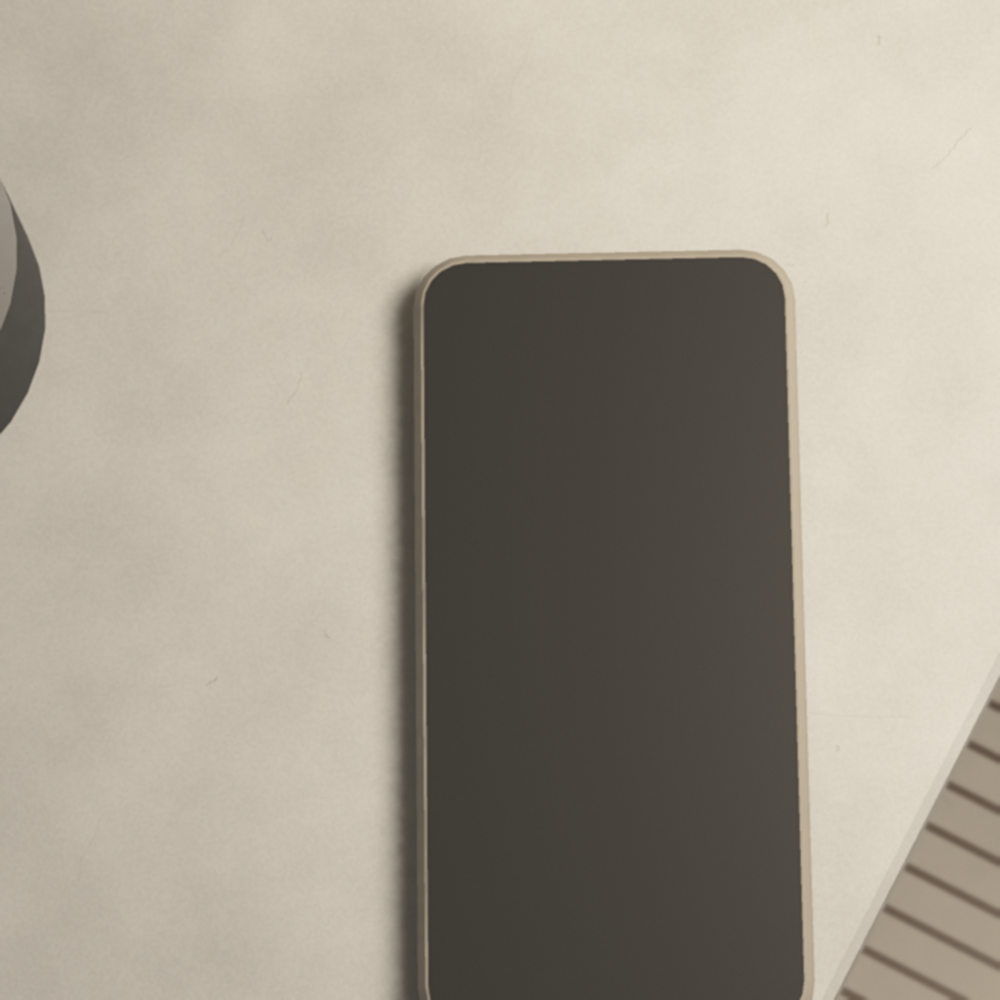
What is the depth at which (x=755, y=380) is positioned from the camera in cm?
83.5

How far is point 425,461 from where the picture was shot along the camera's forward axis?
32.83 inches

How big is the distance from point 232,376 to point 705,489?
9.6cm

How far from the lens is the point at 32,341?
2.755 ft

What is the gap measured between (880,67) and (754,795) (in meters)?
0.151

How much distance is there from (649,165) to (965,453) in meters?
0.085

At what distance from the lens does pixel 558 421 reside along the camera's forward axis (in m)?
0.835

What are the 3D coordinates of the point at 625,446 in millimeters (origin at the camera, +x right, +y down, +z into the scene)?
(24, -10, 833)

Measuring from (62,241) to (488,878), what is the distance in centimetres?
15.5

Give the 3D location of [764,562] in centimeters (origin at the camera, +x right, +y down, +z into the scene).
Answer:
(5.1, 1.2, 82.7)

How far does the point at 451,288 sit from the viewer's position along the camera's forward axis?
842mm

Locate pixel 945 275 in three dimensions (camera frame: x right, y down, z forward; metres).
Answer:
(0.087, -0.044, 0.848)

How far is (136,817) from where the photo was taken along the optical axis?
2.715 ft

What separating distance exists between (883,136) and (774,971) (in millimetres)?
169

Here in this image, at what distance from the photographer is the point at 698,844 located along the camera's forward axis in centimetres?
81.4

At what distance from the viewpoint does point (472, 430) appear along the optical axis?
0.835 m

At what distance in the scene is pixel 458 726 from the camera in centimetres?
82.1

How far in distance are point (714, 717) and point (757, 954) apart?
0.046 metres
